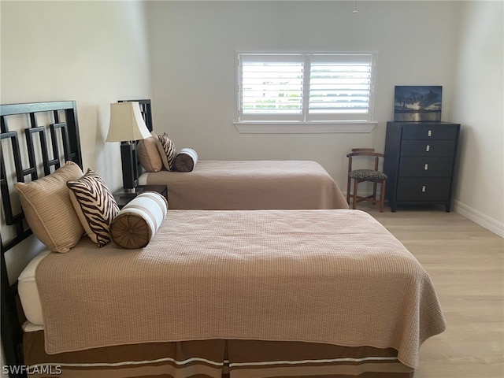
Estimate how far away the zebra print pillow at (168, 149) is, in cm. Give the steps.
Edge pixels: (163, 133), (173, 170)
Physical span ~ 37.0 cm
Span in the image = sqrt((173 - 163)**2 + (170 - 133)**2) = 38 px
Focal length ~ 380 px
Distance = focal length * physical span / span in the image = 380 * 37.0 / 38 = 370.0 cm
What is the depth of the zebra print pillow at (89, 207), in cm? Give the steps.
Edge pixels: (71, 180), (106, 244)
Physical span ~ 35.1 cm
Span in the image = sqrt((106 - 71)**2 + (244 - 180)**2) = 73 px
Distance = focal length * physical span / span in the image = 380 * 35.1 / 73 = 182.7 cm
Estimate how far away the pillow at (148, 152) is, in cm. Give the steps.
Edge pixels: (152, 132), (161, 170)
Physical span ~ 36.7 cm
Span in the image = sqrt((161 - 152)**2 + (170 - 132)**2) = 39 px
Distance = focal length * physical span / span in the image = 380 * 36.7 / 39 = 357.6 cm
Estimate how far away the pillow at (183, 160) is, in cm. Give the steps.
Edge pixels: (173, 160), (197, 160)
Physical span ~ 22.8 cm
Span in the image = 197 - 173 = 24 px
Distance = focal length * physical span / span in the image = 380 * 22.8 / 24 = 361.0 cm
